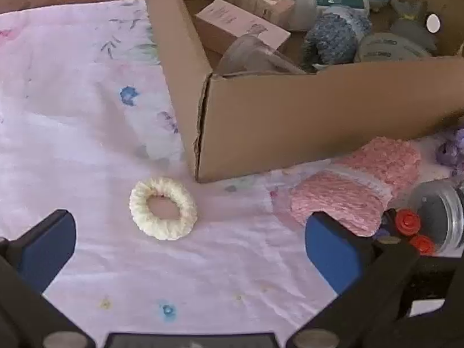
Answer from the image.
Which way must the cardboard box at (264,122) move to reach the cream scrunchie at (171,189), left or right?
left
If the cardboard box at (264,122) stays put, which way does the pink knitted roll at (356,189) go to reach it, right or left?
left
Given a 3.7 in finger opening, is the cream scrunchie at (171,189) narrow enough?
yes
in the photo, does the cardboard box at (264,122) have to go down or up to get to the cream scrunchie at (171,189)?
down
